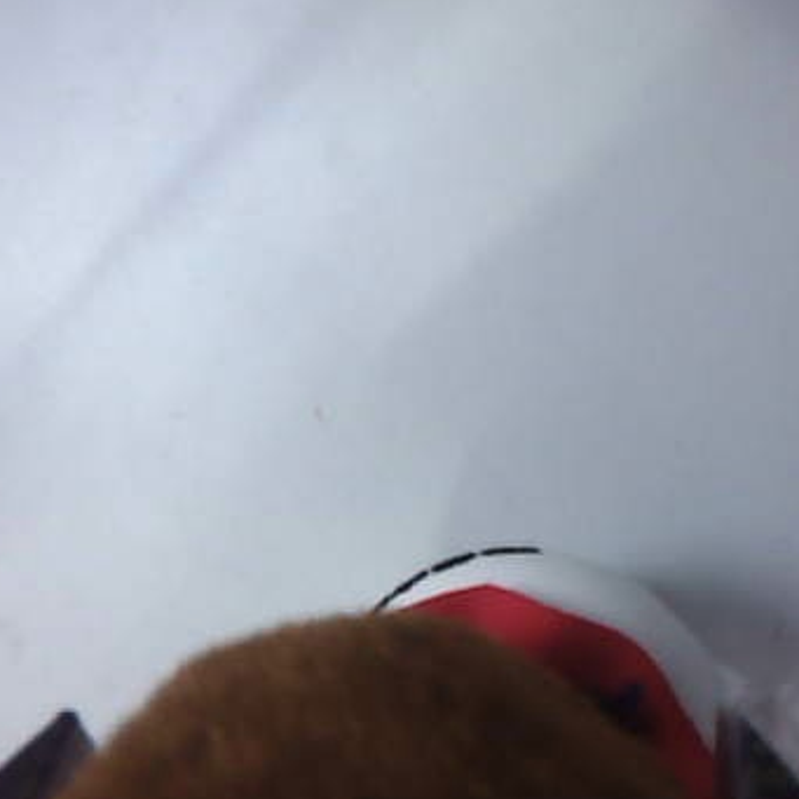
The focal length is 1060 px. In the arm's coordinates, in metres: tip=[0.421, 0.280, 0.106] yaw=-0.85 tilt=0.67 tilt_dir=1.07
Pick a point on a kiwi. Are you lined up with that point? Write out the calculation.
Kiwi: at (373, 757)
Where the gripper would land if it went straight down: (401, 720)
Offset right in the picture ≈ 0.007 m, ignoring height (the point only appears left of the landing spot because of the viewpoint)
Offset up in the picture ≈ 0.005 m, ignoring height (the point only appears below the landing spot because of the viewpoint)
Picture right, in the arm's axes = (cos(yaw), sin(yaw)) = (cos(-0.85), sin(-0.85)) = (0.660, -0.751)
Picture up, in the arm's axes = (-sin(yaw), cos(yaw)) = (0.751, 0.660)
Move = offset right · picture right + offset up · picture up = 0.007 · (0.660, -0.751) + 0.005 · (0.751, 0.660) = (0.008, -0.002) m
Goal = tip + move = (0.421, 0.280) + (0.008, -0.002) = (0.429, 0.278) m
Distance to move = √(0.008² + (-0.002)²) = 0.008 m
Lined up (within 0.02 m)? 0.008 < 0.02, so yes
